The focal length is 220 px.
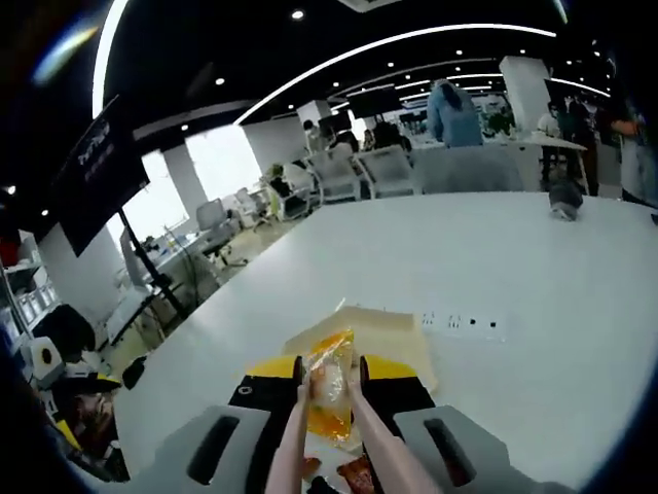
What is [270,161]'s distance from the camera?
17.675ft

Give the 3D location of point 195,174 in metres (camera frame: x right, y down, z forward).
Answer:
(-3.087, -1.809, 3.959)

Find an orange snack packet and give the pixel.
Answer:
(330,396)

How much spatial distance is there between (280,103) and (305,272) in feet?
20.007

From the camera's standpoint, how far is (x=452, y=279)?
35.2 cm

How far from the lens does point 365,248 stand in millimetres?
555

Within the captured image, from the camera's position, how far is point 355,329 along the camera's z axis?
32.5 centimetres

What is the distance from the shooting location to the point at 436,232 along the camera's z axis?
0.508m

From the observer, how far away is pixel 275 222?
4251 millimetres

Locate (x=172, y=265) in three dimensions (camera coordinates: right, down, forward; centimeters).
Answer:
(-143.9, 9.2, 156.3)

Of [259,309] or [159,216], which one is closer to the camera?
[259,309]

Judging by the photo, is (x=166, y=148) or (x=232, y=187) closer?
(x=166, y=148)

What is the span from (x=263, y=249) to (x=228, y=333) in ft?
9.213

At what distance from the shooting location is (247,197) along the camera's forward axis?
13.437ft

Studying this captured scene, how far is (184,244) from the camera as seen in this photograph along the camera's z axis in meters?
1.850

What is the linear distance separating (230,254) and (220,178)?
2.221 m

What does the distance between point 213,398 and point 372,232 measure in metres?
0.571

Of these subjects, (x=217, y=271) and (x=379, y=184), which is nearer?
(x=379, y=184)
